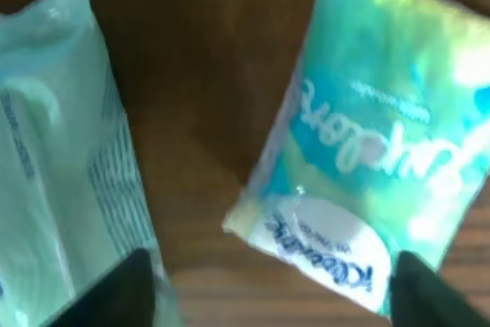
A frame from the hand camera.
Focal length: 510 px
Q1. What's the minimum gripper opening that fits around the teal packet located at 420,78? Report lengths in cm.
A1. 4.8

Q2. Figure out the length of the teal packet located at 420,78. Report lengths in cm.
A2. 7.0

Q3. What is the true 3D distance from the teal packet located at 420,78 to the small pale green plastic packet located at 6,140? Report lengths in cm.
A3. 9.7

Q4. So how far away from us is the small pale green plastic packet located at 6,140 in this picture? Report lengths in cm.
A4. 12.0

